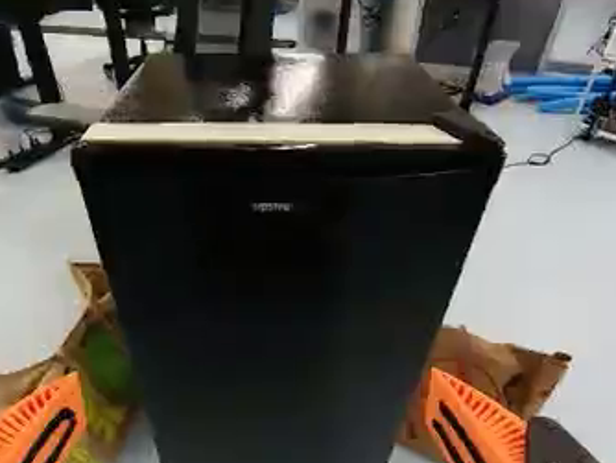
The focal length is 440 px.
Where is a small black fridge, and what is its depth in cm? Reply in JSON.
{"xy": [286, 205], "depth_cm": 49.7}
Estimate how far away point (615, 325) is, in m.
1.333
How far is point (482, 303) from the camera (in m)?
1.415
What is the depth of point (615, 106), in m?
2.245
